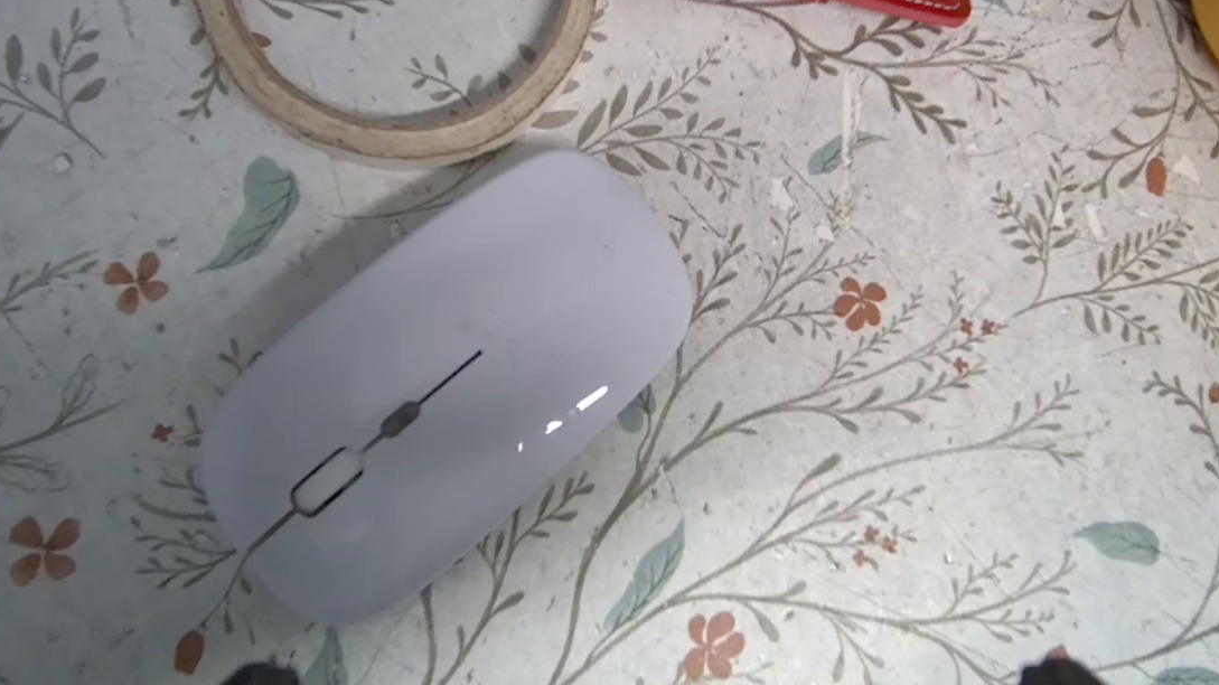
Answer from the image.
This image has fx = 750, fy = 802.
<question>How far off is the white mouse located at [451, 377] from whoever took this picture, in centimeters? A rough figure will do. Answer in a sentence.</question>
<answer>Seen from the camera, the white mouse located at [451, 377] lies at a depth of 15 cm.</answer>
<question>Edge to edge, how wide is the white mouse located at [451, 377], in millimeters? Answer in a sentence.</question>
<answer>The white mouse located at [451, 377] has a width of 56 mm.</answer>
